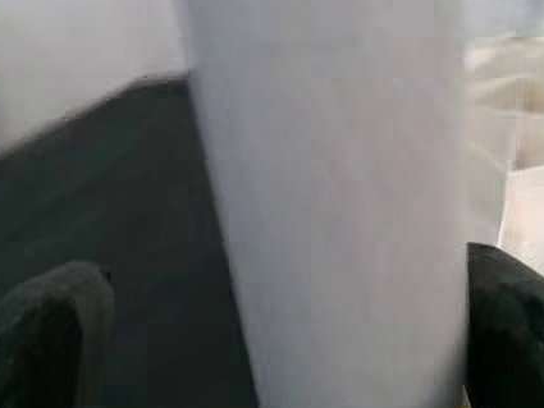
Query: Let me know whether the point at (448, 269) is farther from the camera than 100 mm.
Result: No.
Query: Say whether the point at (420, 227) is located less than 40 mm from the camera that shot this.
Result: No.
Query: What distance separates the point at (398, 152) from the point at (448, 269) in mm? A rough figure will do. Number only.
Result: 19
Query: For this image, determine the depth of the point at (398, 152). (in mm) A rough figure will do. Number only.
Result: 62
